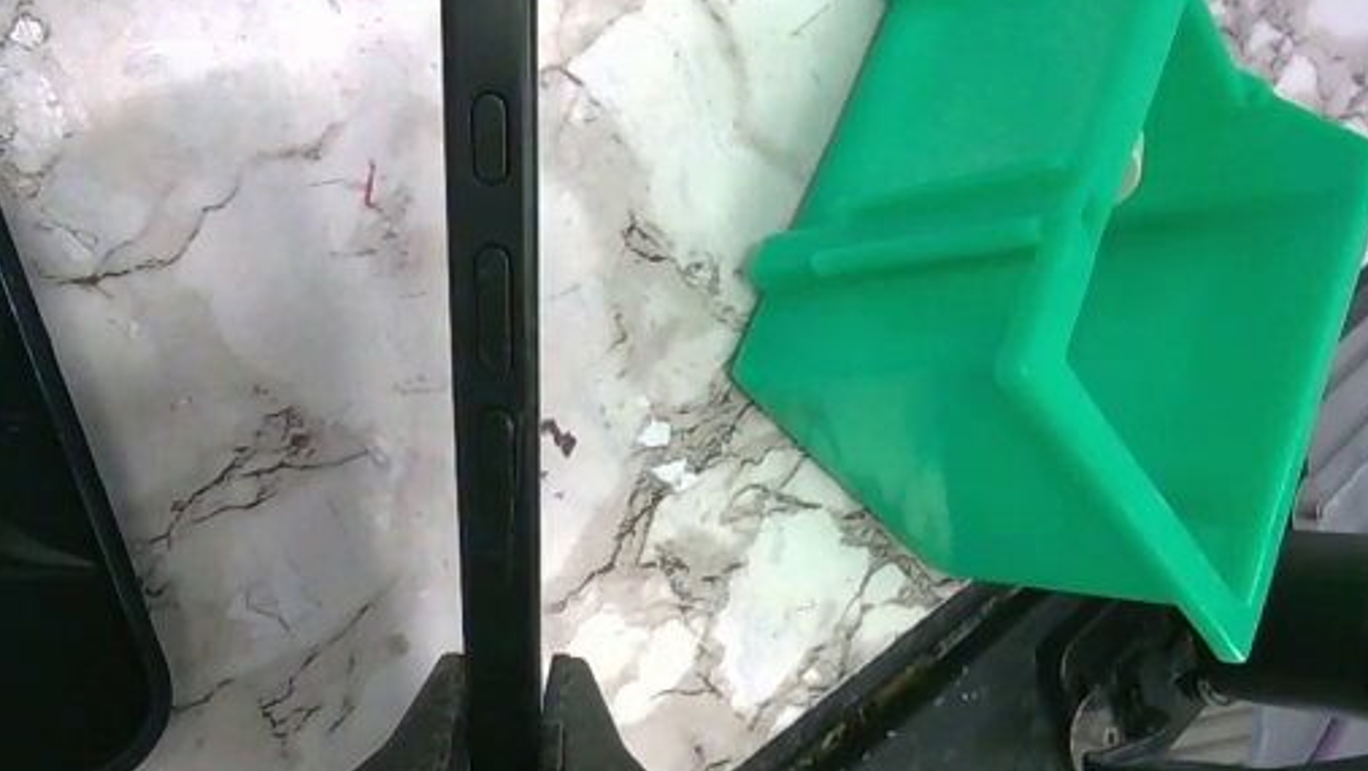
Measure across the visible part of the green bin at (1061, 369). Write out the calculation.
Actual span ≈ 13.3 cm
Edges: (829, 148), (1345, 310)
Span in the image = √((1345 - 829)² + (310 - 148)²) = 541 px
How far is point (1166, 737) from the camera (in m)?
0.37
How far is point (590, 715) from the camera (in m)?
0.12
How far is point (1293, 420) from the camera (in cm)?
24.7
